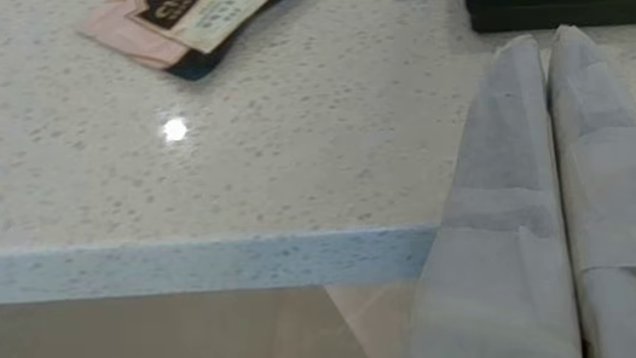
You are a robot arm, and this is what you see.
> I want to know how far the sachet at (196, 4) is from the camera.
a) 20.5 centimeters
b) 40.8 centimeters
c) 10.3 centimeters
b)
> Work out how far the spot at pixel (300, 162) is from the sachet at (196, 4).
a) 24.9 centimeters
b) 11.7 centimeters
b)
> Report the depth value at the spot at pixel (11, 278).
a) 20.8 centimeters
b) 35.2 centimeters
b)
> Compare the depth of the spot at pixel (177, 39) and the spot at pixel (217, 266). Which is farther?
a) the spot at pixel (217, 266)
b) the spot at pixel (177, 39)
b)
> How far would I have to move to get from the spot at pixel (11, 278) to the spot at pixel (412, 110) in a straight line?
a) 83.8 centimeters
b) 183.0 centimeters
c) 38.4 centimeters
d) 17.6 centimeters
d)
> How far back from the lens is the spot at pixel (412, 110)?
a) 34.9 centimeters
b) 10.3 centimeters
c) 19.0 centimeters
a)
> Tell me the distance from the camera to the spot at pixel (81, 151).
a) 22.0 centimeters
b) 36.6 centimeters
b)
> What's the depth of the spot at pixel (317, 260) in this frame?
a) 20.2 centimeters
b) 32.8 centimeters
b)
